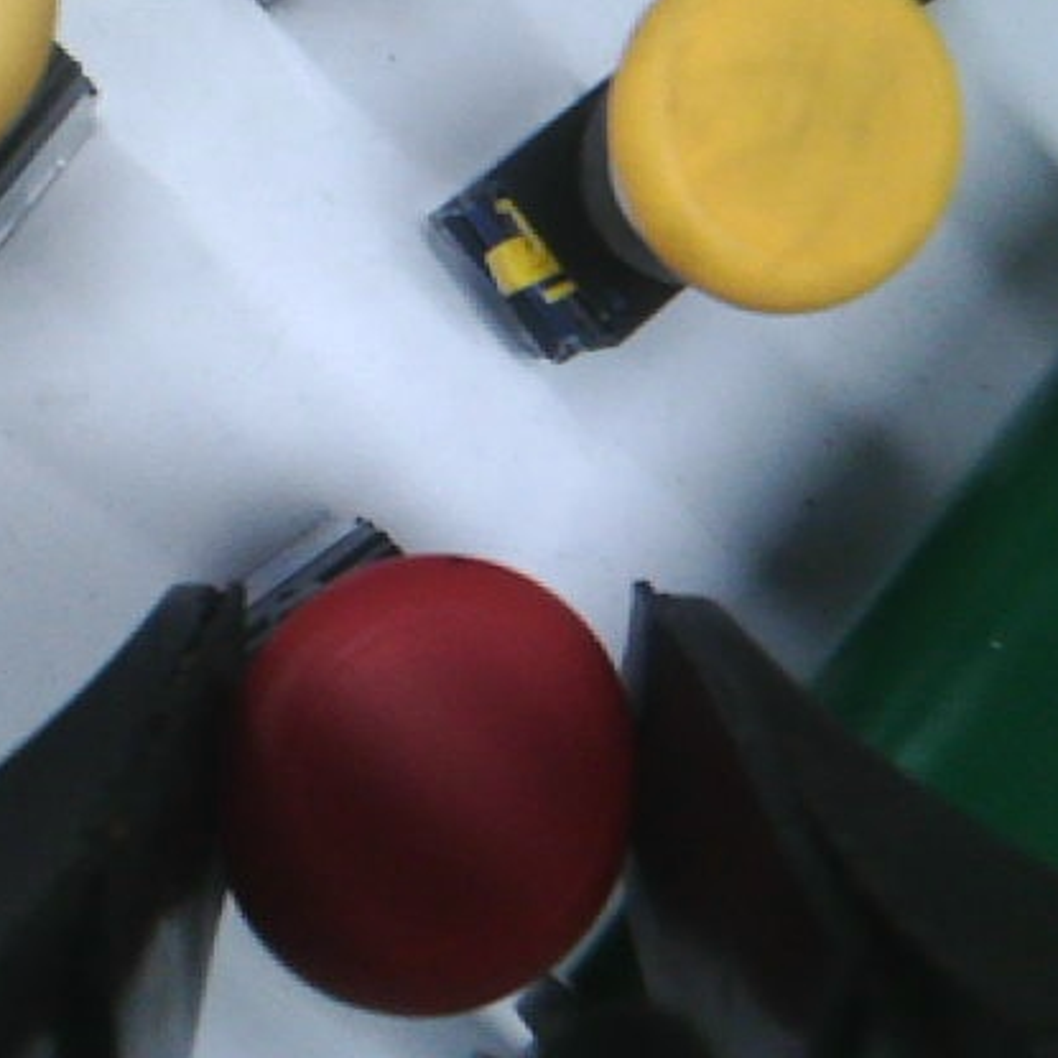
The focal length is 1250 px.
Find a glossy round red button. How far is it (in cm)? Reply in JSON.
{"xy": [432, 758], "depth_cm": 10.9}
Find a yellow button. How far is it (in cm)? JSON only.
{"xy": [783, 128], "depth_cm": 12.6}
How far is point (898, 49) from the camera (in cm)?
13.0
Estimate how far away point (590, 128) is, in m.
0.15
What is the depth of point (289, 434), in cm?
18.8
